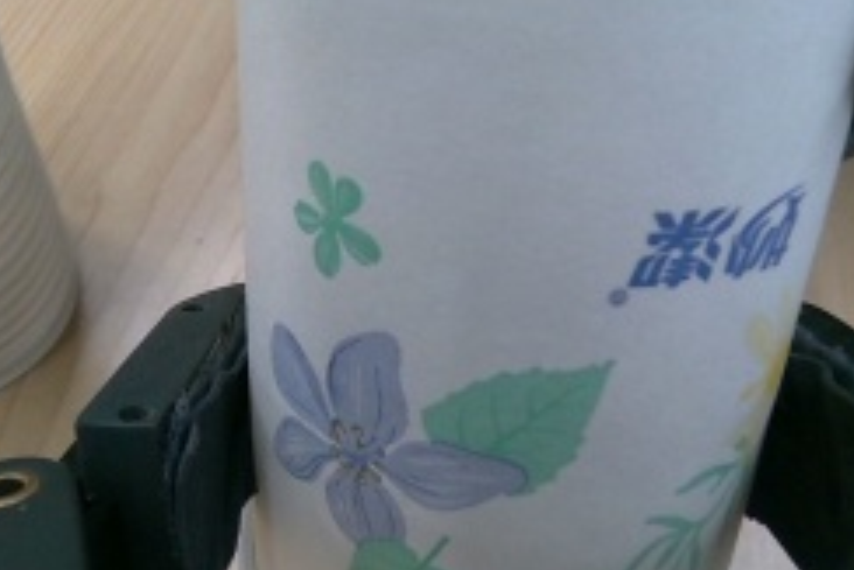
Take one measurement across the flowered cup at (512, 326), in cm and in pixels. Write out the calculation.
True size ~ 5.2 cm
Edges: (250, 326), (789, 326)
Size in the image = 789 - 250 = 539 px
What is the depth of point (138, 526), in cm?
7.2
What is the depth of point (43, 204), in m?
0.181
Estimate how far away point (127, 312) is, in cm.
21.0
